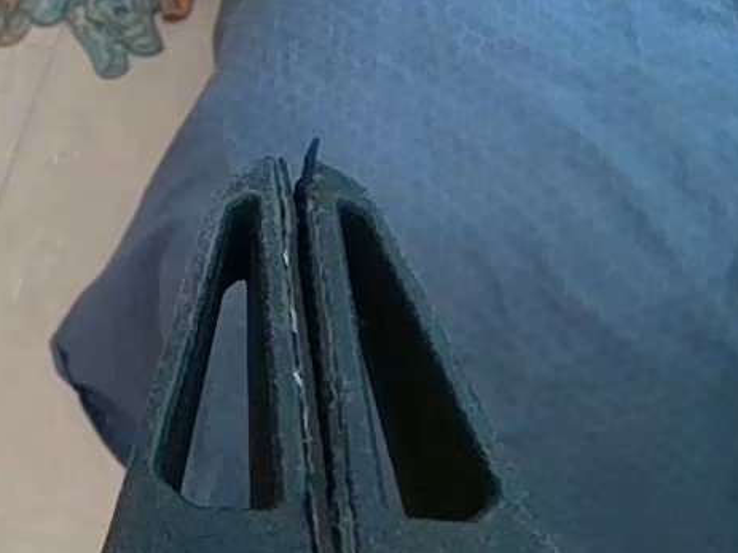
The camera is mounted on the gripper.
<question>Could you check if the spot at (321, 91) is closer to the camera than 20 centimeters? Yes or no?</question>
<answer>no</answer>
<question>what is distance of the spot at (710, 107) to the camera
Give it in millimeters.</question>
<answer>400 millimeters</answer>
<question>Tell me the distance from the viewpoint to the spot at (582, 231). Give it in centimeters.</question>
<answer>37.5 centimeters</answer>
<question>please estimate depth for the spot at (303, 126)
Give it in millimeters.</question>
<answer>386 millimeters</answer>
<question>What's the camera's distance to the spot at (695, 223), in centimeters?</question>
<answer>38.2 centimeters</answer>
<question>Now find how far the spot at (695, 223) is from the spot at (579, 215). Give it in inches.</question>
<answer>1.6 inches</answer>
